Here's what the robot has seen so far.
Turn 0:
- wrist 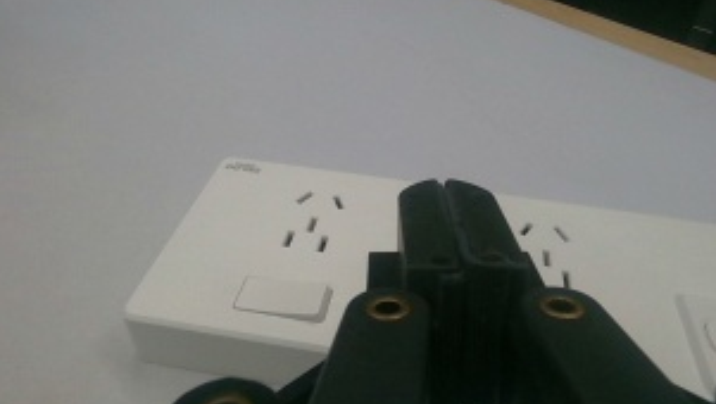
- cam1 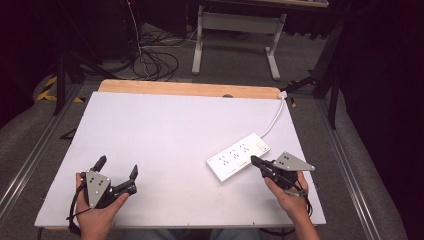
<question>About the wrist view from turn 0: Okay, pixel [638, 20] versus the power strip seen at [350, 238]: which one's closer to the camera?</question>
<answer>The power strip seen at [350, 238]</answer>
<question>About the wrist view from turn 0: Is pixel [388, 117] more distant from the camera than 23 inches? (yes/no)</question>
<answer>No</answer>
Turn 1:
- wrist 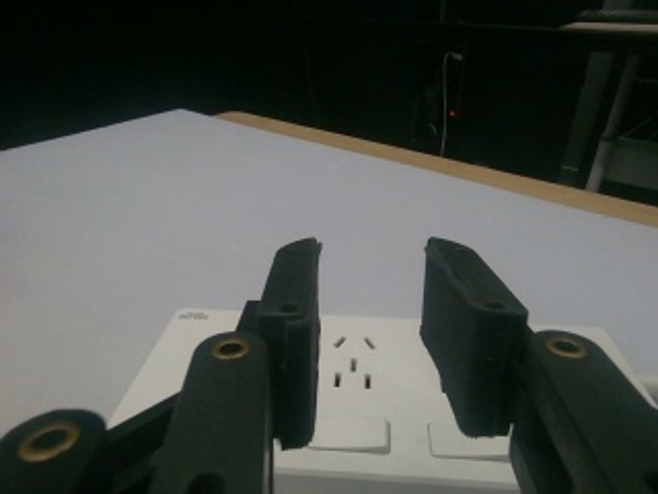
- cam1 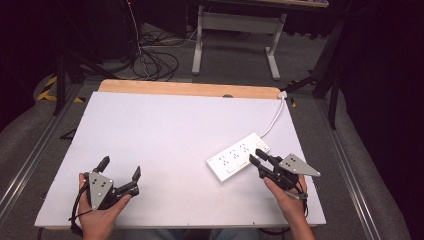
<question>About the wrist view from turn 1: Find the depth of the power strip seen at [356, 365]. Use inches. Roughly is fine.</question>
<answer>8 inches</answer>
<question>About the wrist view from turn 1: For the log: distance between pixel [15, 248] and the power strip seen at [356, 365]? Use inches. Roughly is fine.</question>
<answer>11 inches</answer>
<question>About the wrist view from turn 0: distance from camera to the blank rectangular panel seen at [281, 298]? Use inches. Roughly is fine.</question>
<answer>7 inches</answer>
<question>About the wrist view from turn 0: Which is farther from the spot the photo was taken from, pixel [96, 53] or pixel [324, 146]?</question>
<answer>Pixel [96, 53]</answer>
